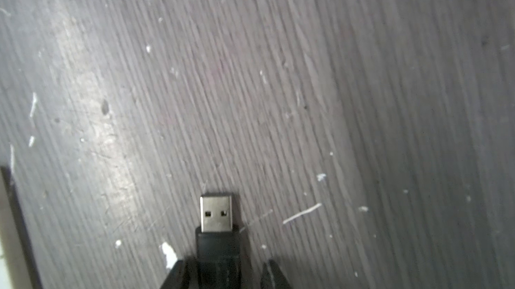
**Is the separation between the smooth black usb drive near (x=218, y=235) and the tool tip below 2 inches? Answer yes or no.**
Yes

